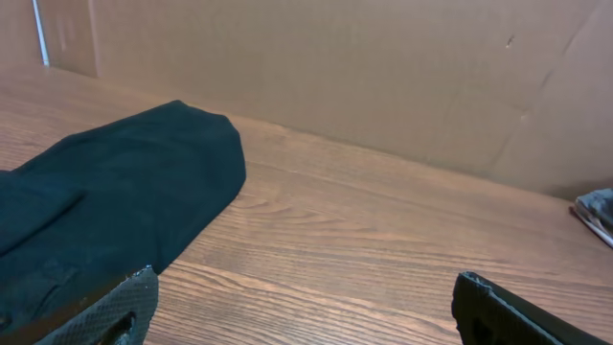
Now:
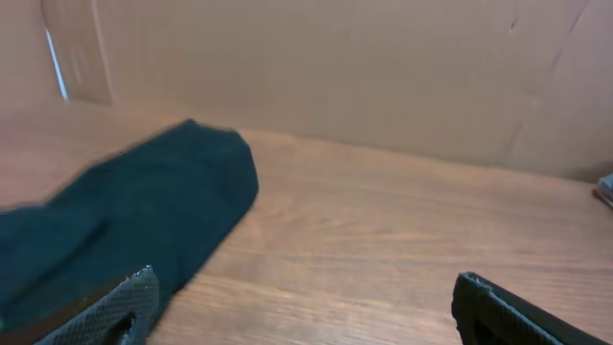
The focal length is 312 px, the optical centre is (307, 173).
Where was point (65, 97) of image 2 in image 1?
[46, 63]
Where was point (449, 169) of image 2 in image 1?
[436, 175]
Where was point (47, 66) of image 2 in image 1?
[28, 28]
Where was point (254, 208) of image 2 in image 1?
[239, 196]
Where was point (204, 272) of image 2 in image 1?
[184, 258]
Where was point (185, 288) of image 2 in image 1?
[163, 273]
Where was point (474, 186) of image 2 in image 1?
[459, 194]
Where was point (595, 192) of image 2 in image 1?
[572, 209]
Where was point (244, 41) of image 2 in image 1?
[243, 25]
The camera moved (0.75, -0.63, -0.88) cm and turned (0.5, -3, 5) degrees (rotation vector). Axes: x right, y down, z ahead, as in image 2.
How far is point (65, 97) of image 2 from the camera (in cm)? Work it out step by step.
In image 1: (46, 63)
Lens distortion: small
With the camera's turn undone = (46, 63) rotated by (-0.5, 3, -5) degrees = (65, 92)
Parallax in y = 92 - 97 = -5 px, too small to triangulate
Estimated depth ≈ 62.8 cm
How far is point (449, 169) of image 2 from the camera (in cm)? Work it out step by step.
In image 1: (436, 175)
Lens distortion: small
With the camera's turn undone = (436, 175) rotated by (-0.5, 3, -5) degrees = (455, 166)
Parallax in x = 455 - 449 = 6 px, too small to triangulate
Estimated depth ≈ 58.8 cm
